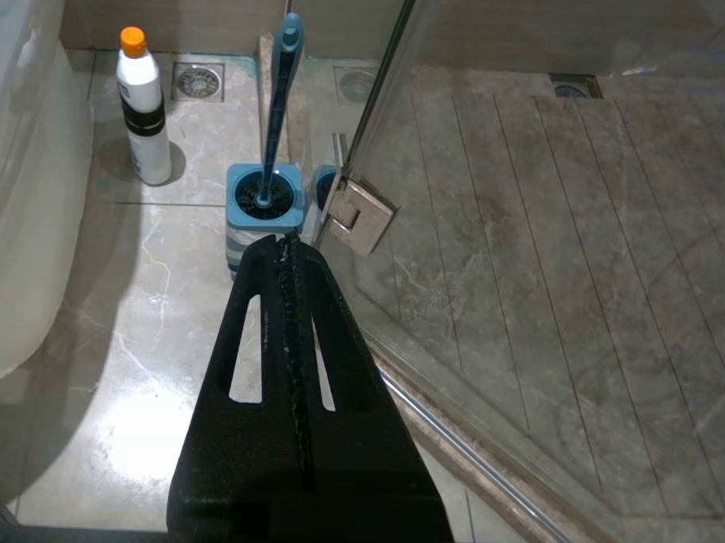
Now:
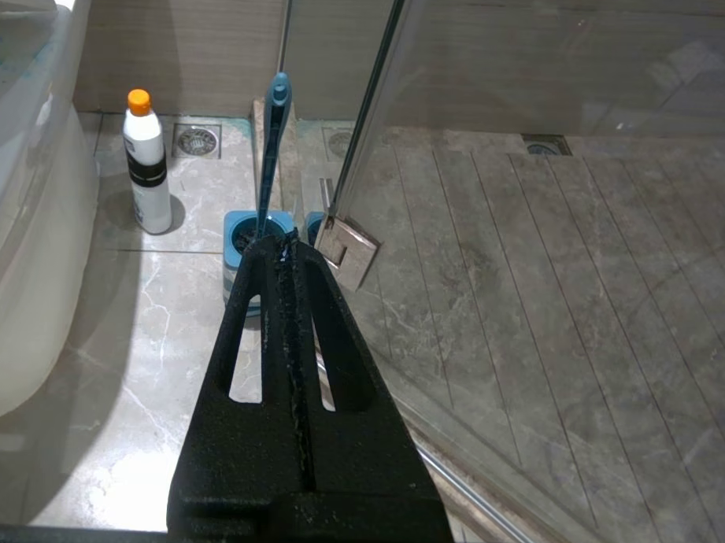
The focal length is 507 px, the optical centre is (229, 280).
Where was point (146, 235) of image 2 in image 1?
[144, 187]
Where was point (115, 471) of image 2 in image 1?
[115, 434]
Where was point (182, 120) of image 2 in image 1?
[182, 58]
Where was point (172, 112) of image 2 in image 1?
[171, 49]
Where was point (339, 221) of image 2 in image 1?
[353, 183]
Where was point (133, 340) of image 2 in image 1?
[132, 299]
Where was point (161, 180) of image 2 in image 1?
[159, 128]
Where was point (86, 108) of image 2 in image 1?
[76, 44]
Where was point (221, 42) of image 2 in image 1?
out of view
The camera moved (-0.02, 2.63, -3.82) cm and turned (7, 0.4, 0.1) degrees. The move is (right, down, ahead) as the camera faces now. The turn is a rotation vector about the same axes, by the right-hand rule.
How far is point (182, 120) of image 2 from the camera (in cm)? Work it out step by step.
In image 1: (182, 58)
Lens distortion: small
With the camera's turn undone = (182, 58) rotated by (-7, -0.4, -0.1) degrees = (180, 128)
Parallax in y = 128 - 120 = 8 px, too small to triangulate
Depth by eye ≈ 103.9 cm
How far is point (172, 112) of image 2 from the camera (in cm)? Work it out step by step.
In image 1: (171, 49)
Lens distortion: small
With the camera's turn undone = (171, 49) rotated by (-7, -0.4, -0.1) degrees = (170, 120)
Parallax in y = 120 - 112 = 8 px, too small to triangulate
Depth by eye ≈ 104.3 cm
